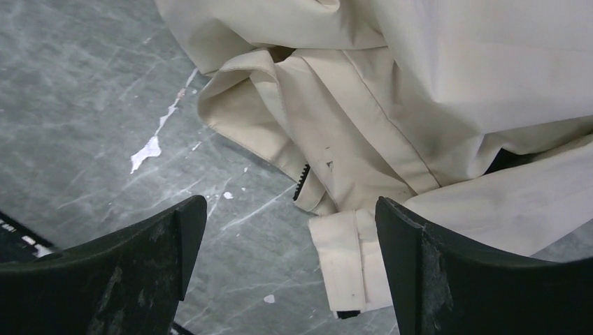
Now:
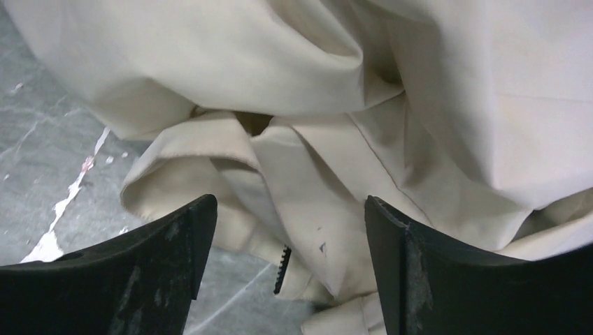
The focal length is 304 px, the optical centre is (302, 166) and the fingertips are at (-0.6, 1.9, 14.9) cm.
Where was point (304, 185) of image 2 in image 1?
[313, 105]
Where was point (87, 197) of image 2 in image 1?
[178, 115]
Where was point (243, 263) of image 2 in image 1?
[275, 179]
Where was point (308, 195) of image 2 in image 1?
[317, 116]
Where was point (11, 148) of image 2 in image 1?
[140, 78]
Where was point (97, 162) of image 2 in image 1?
[187, 93]
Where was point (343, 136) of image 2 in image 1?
[340, 68]
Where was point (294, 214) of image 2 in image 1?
[306, 129]
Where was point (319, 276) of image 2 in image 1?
[326, 186]
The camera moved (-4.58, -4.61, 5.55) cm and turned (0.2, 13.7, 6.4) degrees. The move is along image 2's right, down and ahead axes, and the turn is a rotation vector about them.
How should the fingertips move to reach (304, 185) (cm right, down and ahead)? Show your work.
Same point in image 1: (313, 105)
Lens distortion: small
Corrected for the turn = (313, 105) rotated by (-0.2, -13.7, -6.4) degrees = (233, 108)
Parallax in y = 108 - 185 = -77 px
Pixels from centre = 108 - 166 = -58 px
Depth = (focal length · move down - pixels from centre · move ahead) / parallax = (304 · (-4.61) - (-58) · 5.55) / (-77) = (-1401.44 - (-321.9)) / (-77) = -1079.54 / (-77) = 14.0 cm
Right of the camera = (x - centre x) · depth / focal length = (304 - 302) · 14.0 / 304 = 0.1 cm
Down from the camera = (y - centre y) · depth / focal length = (185 - 166) · 14.0 / 304 = 0.9 cm
From the fingertips = (right, down, depth) - fingertips = (0.1, 0.9, 14.0) - (-0.6, 1.9, 14.9) = (0.7, -1.0, -0.9) cm
Between the fingers? maybe
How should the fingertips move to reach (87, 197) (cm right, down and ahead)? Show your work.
Same point in image 1: (178, 115)
Lens distortion: small
Corrected for the turn = (178, 115) rotated by (-0.2, -13.7, -6.4) degrees = (76, 129)
Parallax in y = 129 - 197 = -68 px
Pixels from centre = 129 - 166 = -37 px
Depth = (focal length · move down - pixels from centre · move ahead) / parallax = (304 · (-4.61) - (-37) · 5.55) / (-68) = (-1401.44 - (-205.35)) / (-68) = -1196.09 / (-68) = 17.6 cm
Right of the camera ≈ -12.6 cm
Down from the camera ≈ 1.8 cm
From the fingertips = (right, down, depth) - fingertips = (-12.6, 1.8, 17.6) - (-0.6, 1.9, 14.9) = (-12.0, -0.1, 2.7) cm
Between the fingers? no
